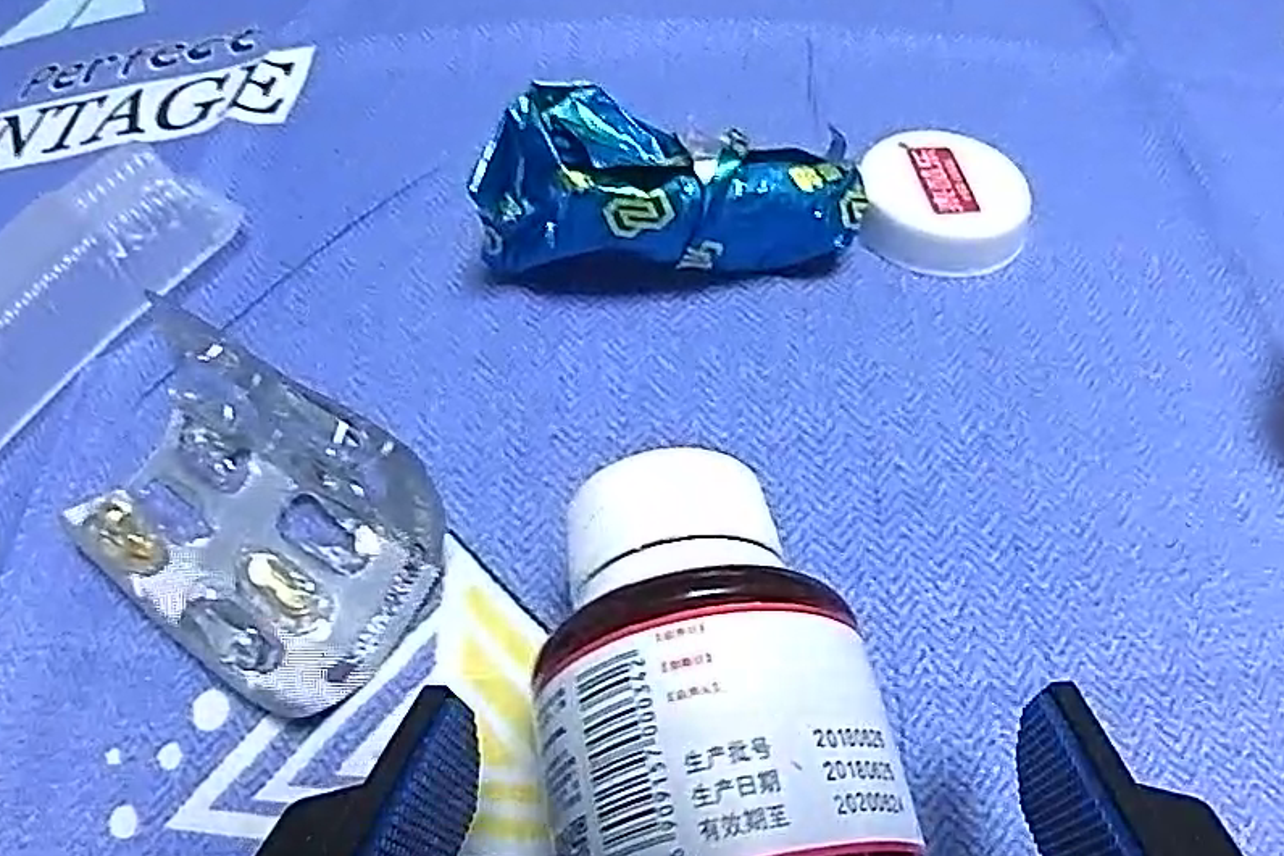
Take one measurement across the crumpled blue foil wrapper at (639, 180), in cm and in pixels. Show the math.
Actual size ~ 7.8 cm
Edges: (468, 183), (863, 177)
Size in the image = sqrt((863 - 468)**2 + (183 - 177)**2) = 395 px
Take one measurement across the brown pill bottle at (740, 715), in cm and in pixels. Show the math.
Actual size ~ 4.1 cm
Edges: (538, 752), (879, 690)
Size in the image = sqrt((879 - 538)**2 + (752 - 690)**2) = 347 px
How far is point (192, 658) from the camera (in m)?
0.151
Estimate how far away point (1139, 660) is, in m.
0.154
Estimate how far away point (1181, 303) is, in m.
0.203
